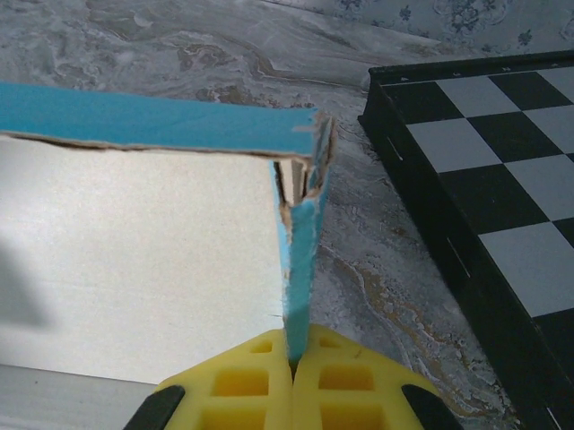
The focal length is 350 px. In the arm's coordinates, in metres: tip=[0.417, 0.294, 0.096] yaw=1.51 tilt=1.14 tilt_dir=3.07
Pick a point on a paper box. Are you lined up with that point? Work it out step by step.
Paper box: at (160, 219)
Going straight down, the gripper lands at: (292, 347)
Offset right in the image: about -0.031 m
Offset up in the image: about 0.019 m
Image right, in the arm's axes = (cos(yaw), sin(yaw)) = (cos(1.51), sin(1.51)) = (0.061, 0.998)
Image up, in the arm's axes = (-sin(yaw), cos(yaw)) = (-0.998, 0.061)
Move = offset right * image right + offset up * image up = -0.031 * (0.061, 0.998) + 0.019 * (-0.998, 0.061) = (-0.021, -0.030) m
Goal = tip + move = (0.417, 0.294) + (-0.021, -0.030) = (0.396, 0.264) m
Distance to move = sqrt((-0.021)^2 + (-0.030)^2) = 0.037 m
Lined up (within 0.02 m)? 0.037 >= 0.02, so no
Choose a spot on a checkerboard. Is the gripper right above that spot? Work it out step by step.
Checkerboard: at (477, 132)
Going straight down, the gripper lands at: (292, 347)
Offset right in the image: about 0.111 m
Offset up in the image: about 0.134 m
Image right, in the arm's axes = (cos(yaw), sin(yaw)) = (cos(1.51), sin(1.51)) = (0.061, 0.998)
Image up, in the arm's axes = (-sin(yaw), cos(yaw)) = (-0.998, 0.061)
Move = offset right * image right + offset up * image up = 0.111 * (0.061, 0.998) + 0.134 * (-0.998, 0.061) = (-0.127, 0.119) m
Goal = tip + move = (0.417, 0.294) + (-0.127, 0.119) = (0.290, 0.413) m
Distance to move = sqrt((-0.127)^2 + 0.119^2) = 0.174 m
Lined up (within 0.02 m)? 0.174 >= 0.02, so no
